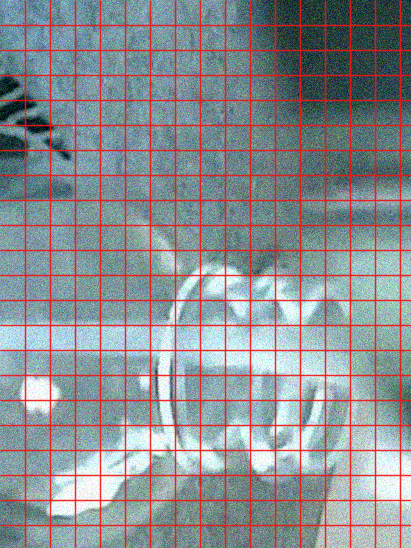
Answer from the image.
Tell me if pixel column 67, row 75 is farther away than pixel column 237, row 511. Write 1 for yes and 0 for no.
0
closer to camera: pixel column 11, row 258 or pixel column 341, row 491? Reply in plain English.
In the depth comparison of pixel column 11, row 258 and pixel column 341, row 491, the closer one is pixel column 11, row 258.
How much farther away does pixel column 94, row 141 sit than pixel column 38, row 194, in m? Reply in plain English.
The distance from the camera to pixel column 94, row 141 exceeds that to pixel column 38, row 194 by 0.213 m.
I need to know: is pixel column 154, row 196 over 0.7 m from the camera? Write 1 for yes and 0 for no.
0
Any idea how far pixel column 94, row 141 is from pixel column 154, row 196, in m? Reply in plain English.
The estimated distance from pixel column 154, row 196 to pixel column 94, row 141 is 0.038 m.
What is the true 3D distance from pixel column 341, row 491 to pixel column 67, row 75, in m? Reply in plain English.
In the real scene, pixel column 341, row 491 and pixel column 67, row 75 are separated by 0.268 m, point to point.
